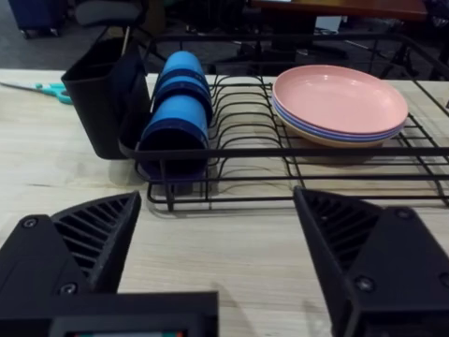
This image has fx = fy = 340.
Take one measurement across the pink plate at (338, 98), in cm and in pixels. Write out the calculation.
Actual size ~ 17.5 cm
Edge pixels: (273, 88), (407, 110)
Size in pixels = sqrt((407 - 273)**2 + (110 - 88)**2) = 136 px
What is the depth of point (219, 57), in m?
2.87
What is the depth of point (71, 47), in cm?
306.5
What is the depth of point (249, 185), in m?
0.41
